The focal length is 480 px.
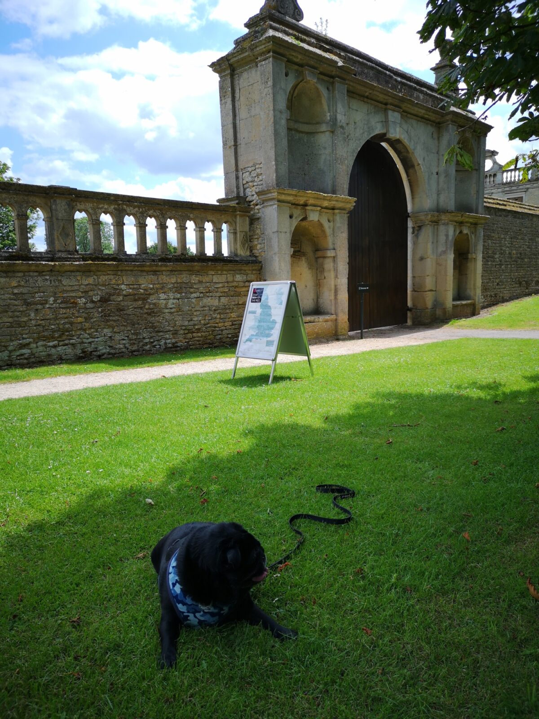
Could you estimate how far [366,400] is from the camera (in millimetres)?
5715

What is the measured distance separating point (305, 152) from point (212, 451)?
408 inches

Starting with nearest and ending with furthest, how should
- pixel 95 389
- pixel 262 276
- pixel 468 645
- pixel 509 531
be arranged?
pixel 468 645 → pixel 509 531 → pixel 95 389 → pixel 262 276

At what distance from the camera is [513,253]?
2052 centimetres

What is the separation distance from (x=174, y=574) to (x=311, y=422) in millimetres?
3122

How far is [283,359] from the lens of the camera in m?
9.59

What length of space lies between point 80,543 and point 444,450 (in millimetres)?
2810

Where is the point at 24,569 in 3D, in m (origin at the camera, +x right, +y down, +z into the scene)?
(-1.26, 1.08, 2.49)

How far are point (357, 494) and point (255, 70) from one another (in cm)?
1097

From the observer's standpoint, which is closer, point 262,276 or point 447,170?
point 262,276

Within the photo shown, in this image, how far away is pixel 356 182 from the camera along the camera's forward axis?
14.5 meters

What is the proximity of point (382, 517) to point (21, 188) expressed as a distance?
841 cm

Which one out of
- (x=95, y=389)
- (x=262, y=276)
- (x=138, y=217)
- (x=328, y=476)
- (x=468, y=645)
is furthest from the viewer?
(x=262, y=276)

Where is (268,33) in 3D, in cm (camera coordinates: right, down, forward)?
(-2, -705, 1045)

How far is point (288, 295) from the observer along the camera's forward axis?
6.91 metres

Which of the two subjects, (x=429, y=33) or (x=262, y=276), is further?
(x=262, y=276)

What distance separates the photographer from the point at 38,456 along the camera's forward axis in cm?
402

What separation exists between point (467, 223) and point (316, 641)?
17.2 meters

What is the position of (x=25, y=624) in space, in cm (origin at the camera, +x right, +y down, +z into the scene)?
(-106, 115, 209)

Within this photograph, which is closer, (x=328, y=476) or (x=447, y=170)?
(x=328, y=476)

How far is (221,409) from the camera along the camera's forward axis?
5.45 meters

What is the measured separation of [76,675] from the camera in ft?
5.95

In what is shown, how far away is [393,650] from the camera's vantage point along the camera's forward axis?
188 cm
